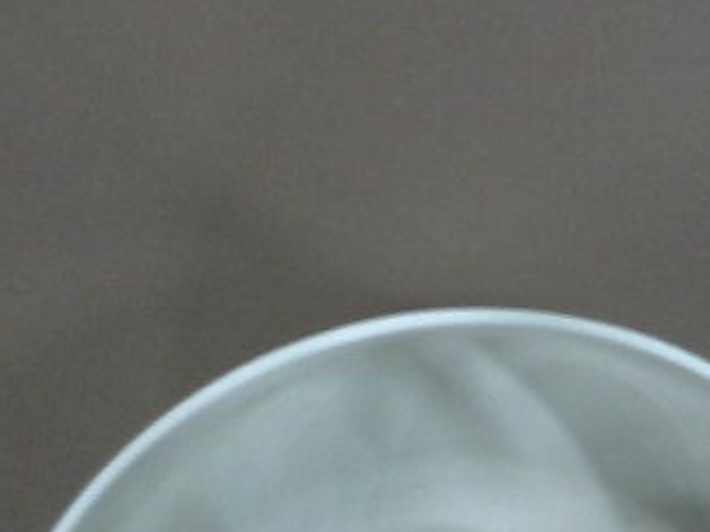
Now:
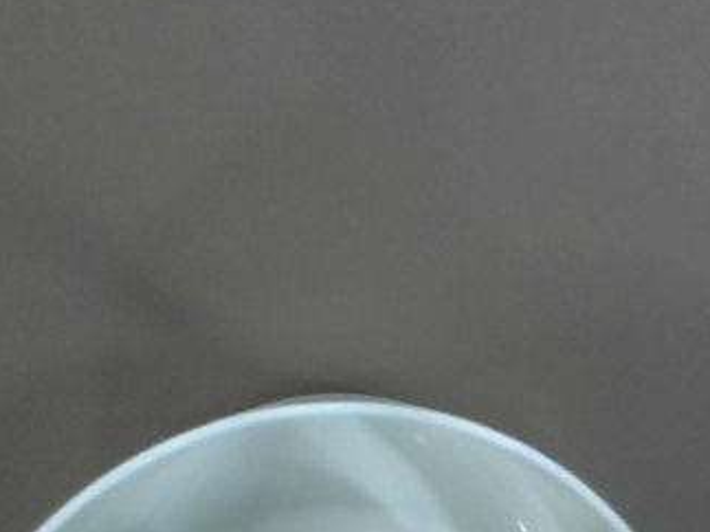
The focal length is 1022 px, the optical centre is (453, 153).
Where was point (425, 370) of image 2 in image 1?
[567, 282]
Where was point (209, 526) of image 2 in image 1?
[312, 476]
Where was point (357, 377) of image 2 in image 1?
[483, 292]
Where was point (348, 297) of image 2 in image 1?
[469, 195]
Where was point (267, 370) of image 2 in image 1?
[374, 286]
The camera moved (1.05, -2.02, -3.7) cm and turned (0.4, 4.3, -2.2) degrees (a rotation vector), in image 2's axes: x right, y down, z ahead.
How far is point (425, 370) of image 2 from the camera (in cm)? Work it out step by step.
Match in image 1: (567, 282)
Lens distortion: small
With the camera's turn undone = (567, 282) rotated by (-0.4, -4.3, 2.2) degrees = (485, 291)
Shift in y = 291 - 370 = -79 px
Pixels from centre = 291 - 153 = 138 px
Depth = (focal length · move down - pixels from centre · move ahead) / shift = (1022 · (-2.02) - 138 · (-3.7)) / (-79) = (-2064.44 - (-510.6)) / (-79) = -1553.84 / (-79) = 19.7 cm
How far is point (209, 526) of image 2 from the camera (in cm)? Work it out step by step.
Match in image 1: (312, 476)
Lens distortion: small
With the camera's turn undone = (312, 476) rotated by (-0.4, -4.3, 2.2) degrees = (220, 481)
Shift in y = 481 - 526 = -45 px
Pixels from centre = 481 - 153 = 328 px
Depth = (focal length · move down - pixels from centre · move ahead) / shift = (1022 · (-2.02) - 328 · (-3.7)) / (-45) = (-2064.44 - (-1213.6)) / (-45) = -850.84 / (-45) = 18.9 cm
